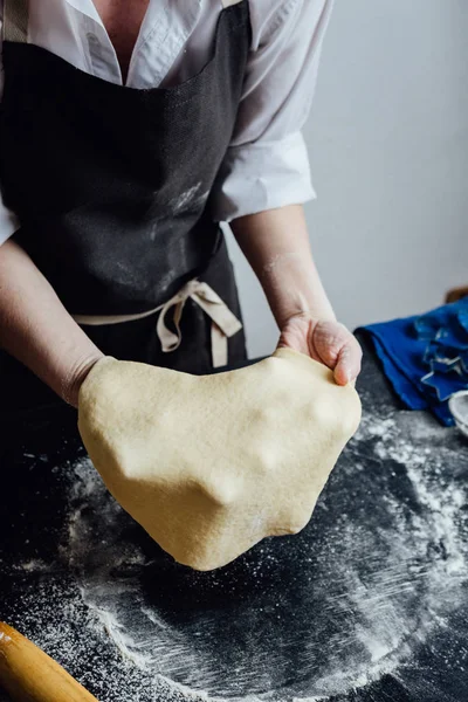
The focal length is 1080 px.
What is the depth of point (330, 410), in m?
1.206
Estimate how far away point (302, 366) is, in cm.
125.9
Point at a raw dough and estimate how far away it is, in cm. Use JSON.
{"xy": [217, 449], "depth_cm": 116.7}
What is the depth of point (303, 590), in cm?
129.7
